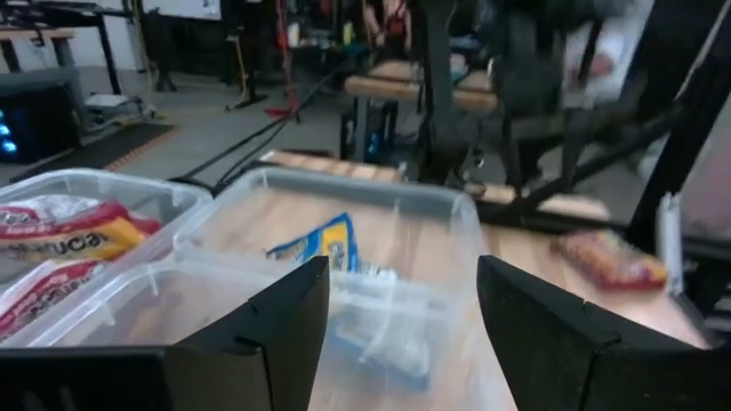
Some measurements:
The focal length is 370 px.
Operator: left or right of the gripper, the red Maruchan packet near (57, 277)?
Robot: left
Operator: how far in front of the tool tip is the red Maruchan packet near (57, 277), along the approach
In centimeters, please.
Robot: 12.7
